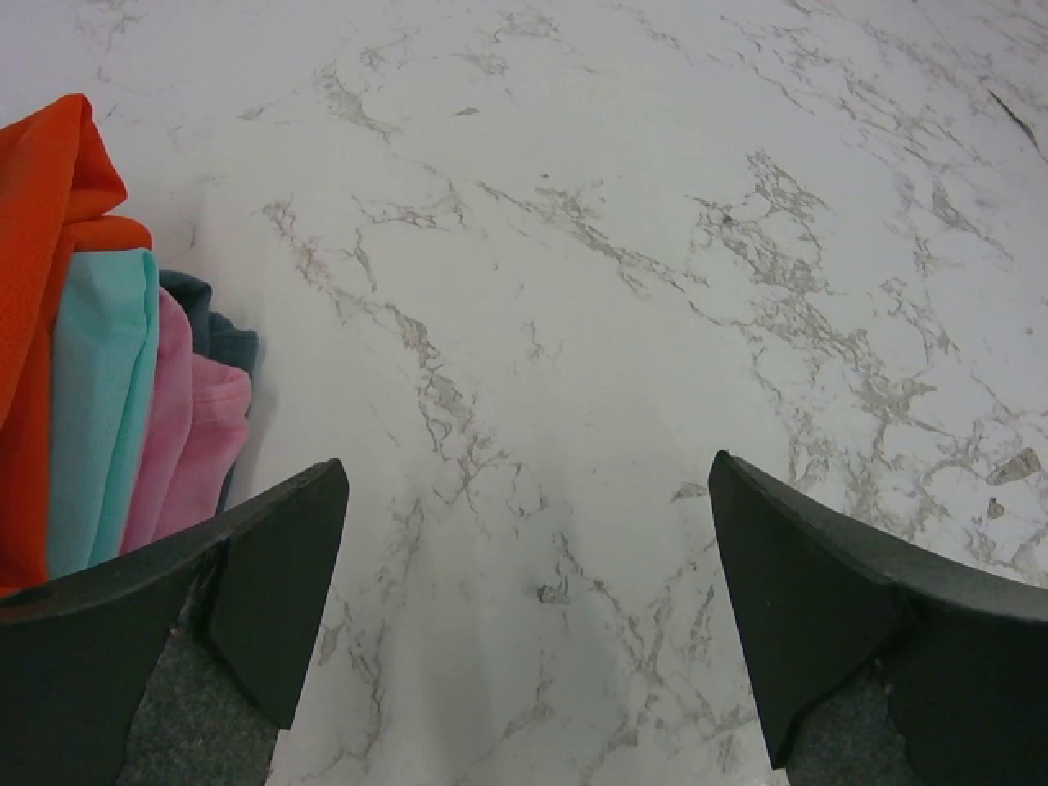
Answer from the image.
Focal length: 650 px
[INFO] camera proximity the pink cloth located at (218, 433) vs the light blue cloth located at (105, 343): The light blue cloth.
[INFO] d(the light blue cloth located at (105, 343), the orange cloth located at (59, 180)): 5.7 cm.
